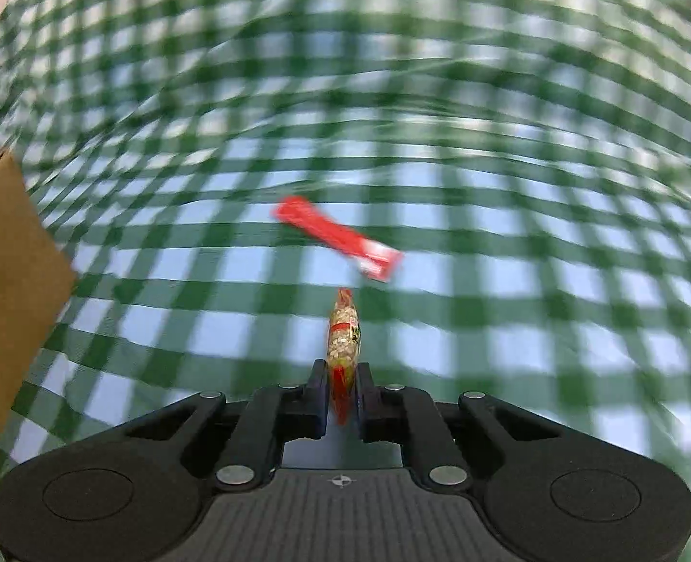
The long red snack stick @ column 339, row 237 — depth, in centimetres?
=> Around 25.1 centimeters.
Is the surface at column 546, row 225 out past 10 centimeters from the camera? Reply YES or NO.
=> YES
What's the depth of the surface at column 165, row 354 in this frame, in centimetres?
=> That's 19.6 centimeters.
